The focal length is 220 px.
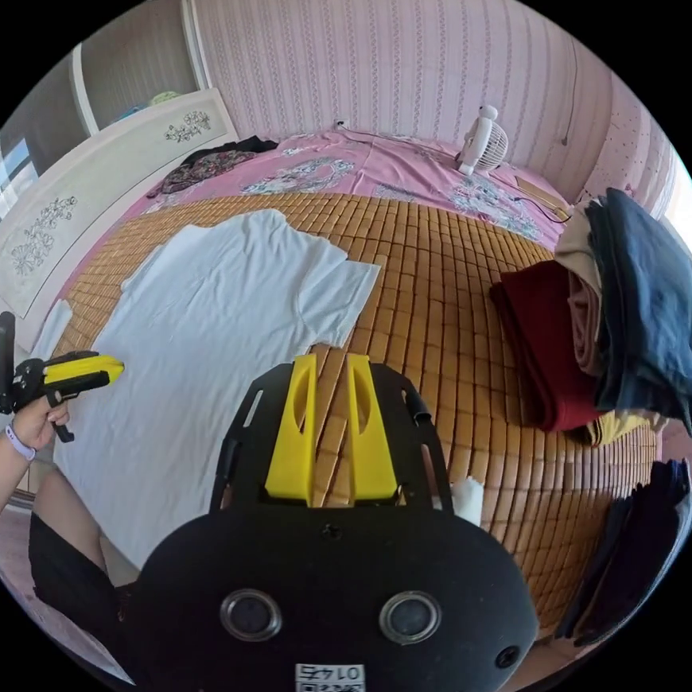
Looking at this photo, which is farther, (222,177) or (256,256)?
(222,177)

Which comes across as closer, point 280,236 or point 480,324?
point 480,324

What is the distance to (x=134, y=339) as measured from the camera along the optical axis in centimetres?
31.3

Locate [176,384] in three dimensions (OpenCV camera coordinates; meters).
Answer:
(-0.250, 0.055, 0.270)

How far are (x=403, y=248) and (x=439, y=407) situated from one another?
30.1cm

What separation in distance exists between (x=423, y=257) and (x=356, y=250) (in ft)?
0.412

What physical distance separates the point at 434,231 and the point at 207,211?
648 mm

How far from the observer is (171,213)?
0.595 metres

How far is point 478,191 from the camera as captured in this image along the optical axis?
59.0 cm

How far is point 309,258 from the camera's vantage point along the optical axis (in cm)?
38.6

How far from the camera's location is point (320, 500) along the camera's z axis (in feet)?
0.668

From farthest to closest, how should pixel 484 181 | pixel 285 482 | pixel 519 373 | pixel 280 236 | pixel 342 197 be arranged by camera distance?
pixel 484 181
pixel 342 197
pixel 280 236
pixel 519 373
pixel 285 482

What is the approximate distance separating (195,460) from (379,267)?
0.402 meters

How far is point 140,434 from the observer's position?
0.752 feet

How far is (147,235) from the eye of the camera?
0.534 metres

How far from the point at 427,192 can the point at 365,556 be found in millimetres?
754

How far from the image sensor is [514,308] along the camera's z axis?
0.937 feet

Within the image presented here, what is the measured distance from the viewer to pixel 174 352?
0.976 feet

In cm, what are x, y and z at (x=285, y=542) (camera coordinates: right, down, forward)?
(-1.4, 4.6, 3.8)

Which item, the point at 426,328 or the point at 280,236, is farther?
the point at 280,236

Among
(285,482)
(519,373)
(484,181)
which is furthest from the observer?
(484,181)

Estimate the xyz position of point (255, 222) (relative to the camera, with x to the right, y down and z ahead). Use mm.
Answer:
(-205, -289, 450)

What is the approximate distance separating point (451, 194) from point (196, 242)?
722 millimetres
